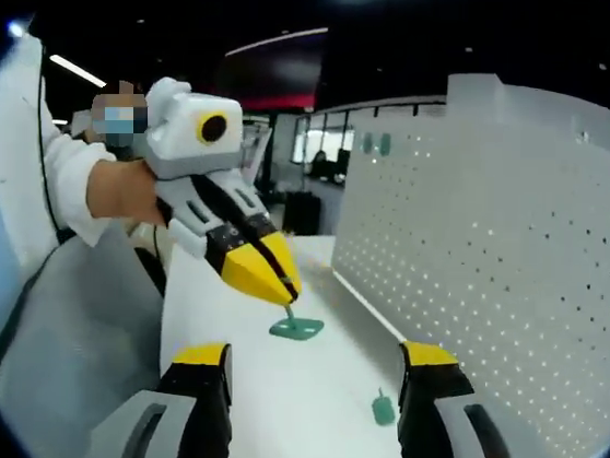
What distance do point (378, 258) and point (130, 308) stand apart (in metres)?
0.43

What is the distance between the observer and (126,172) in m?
0.17

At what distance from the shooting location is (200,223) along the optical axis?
144 millimetres

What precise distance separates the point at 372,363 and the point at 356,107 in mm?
5145

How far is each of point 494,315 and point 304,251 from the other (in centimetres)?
52.0

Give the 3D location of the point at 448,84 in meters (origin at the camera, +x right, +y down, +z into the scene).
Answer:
(1.808, -1.885, 2.120)

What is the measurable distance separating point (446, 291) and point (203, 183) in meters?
0.33

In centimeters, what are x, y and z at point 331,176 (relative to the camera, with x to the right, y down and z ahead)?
(33.3, -66.1, 285.2)

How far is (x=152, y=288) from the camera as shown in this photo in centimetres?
34.1

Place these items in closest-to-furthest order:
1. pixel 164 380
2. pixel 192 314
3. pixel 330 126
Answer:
pixel 164 380 → pixel 192 314 → pixel 330 126

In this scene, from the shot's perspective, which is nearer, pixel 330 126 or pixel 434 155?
pixel 434 155

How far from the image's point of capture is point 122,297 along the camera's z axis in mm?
242

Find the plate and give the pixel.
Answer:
[507,251]

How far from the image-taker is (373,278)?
0.42m

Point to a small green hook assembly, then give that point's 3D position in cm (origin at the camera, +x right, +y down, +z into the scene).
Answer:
[295,326], at (-0.7, 6.9, 15.4)

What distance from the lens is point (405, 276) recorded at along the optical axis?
352 mm

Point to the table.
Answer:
(289, 437)

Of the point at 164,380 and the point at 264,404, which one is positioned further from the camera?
the point at 264,404

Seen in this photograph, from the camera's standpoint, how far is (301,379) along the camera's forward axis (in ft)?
0.85

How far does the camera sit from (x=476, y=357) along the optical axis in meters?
0.21
